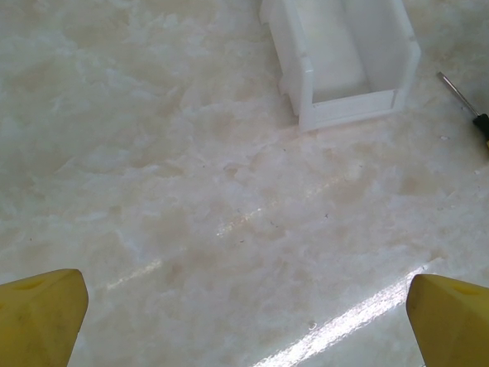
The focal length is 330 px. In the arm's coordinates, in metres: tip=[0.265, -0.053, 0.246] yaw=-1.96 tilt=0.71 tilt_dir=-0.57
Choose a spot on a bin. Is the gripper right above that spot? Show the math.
Bin: pixel (341, 44)
Going straight down, the gripper lands at: (210, 262)
Gap right in the picture ≈ 0.147 m
Gap up in the picture ≈ 0.252 m
Picture right, in the arm's axes = (cos(yaw), sin(yaw)) = (cos(-1.96), sin(-1.96)) = (-0.379, -0.925)
Picture up, in the arm's axes = (-sin(yaw), cos(yaw)) = (0.925, -0.379)
Move = gap right * picture right + gap up * picture up = 0.147 * (-0.379, -0.925) + 0.252 * (0.925, -0.379) = (0.177, -0.231) m
Goal = tip + move = (0.265, -0.053) + (0.177, -0.231) = (0.442, -0.284) m
Length of the move = sqrt(0.177^2 + (-0.231)^2) = 0.291 m
Lined up (within 0.02 m)? 0.291 >= 0.02, so no
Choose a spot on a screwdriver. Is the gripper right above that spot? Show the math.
Screwdriver: pixel (473, 110)
Going straight down, the gripper lands at: (210, 262)
Gap right in the picture ≈ 0.315 m
Gap up in the picture ≈ 0.179 m
Picture right, in the arm's axes = (cos(yaw), sin(yaw)) = (cos(-1.96), sin(-1.96)) = (-0.379, -0.925)
Picture up, in the arm's axes = (-sin(yaw), cos(yaw)) = (0.925, -0.379)
Move = gap right * picture right + gap up * picture up = 0.315 * (-0.379, -0.925) + 0.179 * (0.925, -0.379) = (0.046, -0.359) m
Goal = tip + move = (0.265, -0.053) + (0.046, -0.359) = (0.311, -0.412) m
Length of the move = sqrt(0.046^2 + (-0.359)^2) = 0.362 m
Lined up (within 0.02 m)? 0.362 >= 0.02, so no
